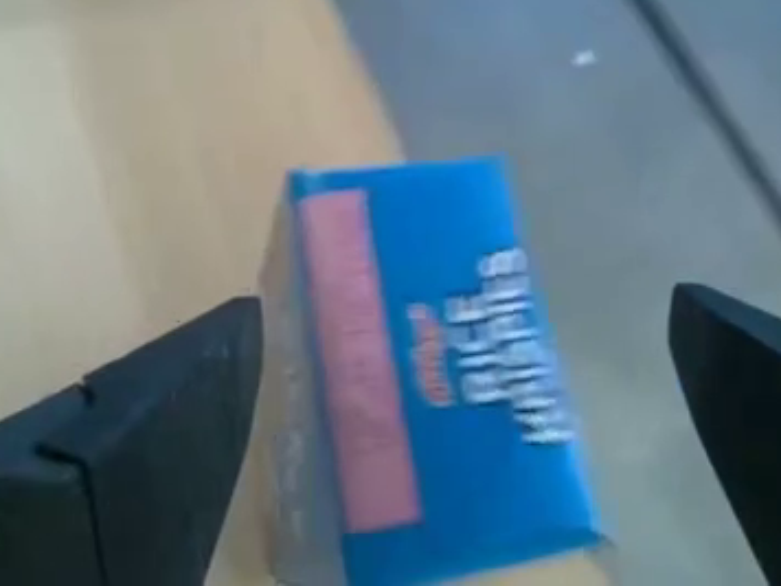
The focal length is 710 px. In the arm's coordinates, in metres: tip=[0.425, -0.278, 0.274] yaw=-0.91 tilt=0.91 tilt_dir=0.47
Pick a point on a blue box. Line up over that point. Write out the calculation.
Blue box: at (435, 378)
Going straight down, the gripper lands at: (451, 333)
Error right in the image ≈ -0.003 m
Error up in the image ≈ -0.008 m
Image right, in the arm's axes = (cos(yaw), sin(yaw)) = (cos(-0.91), sin(-0.91)) = (0.614, -0.790)
Image up, in the arm's axes = (-sin(yaw), cos(yaw)) = (0.790, 0.614)
Move = error right × image right + error up × image up = -0.003 × (0.614, -0.790) + (-0.008) × (0.790, 0.614) = (-0.008, -0.003) m
New position = tip + move = (0.425, -0.278) + (-0.008, -0.003) = (0.417, -0.281) m
Length of the move = √((-0.008)² + (-0.003)²) = 0.009 m
Lined up before the move (within 0.02 m)? 0.009 < 0.02, so yes
